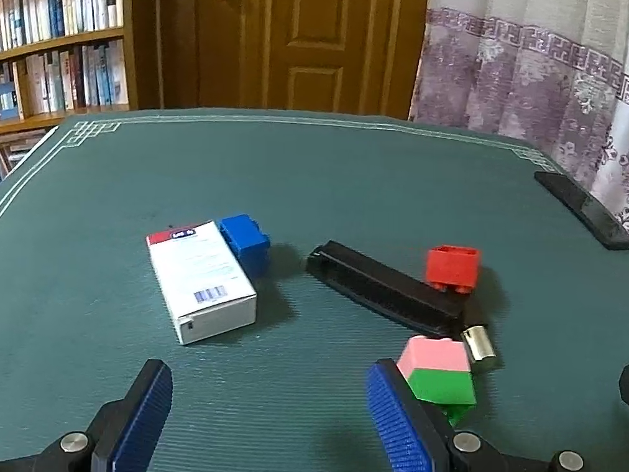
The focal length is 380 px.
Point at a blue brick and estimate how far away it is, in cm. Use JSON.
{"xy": [245, 240], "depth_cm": 23.4}
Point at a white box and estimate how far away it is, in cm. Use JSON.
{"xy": [204, 287], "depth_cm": 21.1}
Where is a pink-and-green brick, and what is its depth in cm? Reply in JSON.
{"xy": [437, 372], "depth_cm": 16.9}
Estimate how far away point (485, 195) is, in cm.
37.0
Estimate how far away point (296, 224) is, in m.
0.307
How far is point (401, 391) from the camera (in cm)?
9.7
